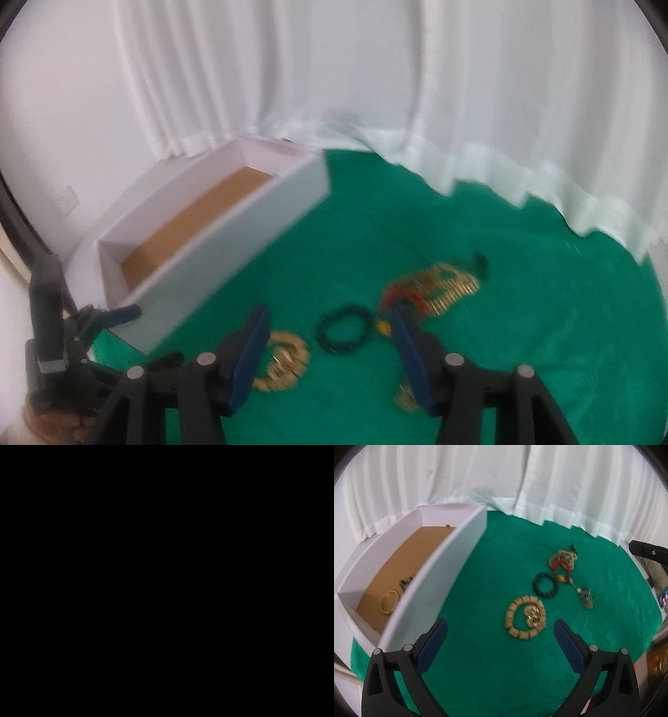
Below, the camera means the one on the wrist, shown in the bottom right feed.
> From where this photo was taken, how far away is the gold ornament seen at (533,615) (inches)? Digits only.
9.6
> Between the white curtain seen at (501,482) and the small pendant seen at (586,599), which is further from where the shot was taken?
white curtain
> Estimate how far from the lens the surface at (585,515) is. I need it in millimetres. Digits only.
513
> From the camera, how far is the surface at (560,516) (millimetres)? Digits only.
526
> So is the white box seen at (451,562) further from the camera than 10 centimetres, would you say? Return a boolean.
True
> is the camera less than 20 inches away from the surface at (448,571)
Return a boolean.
True
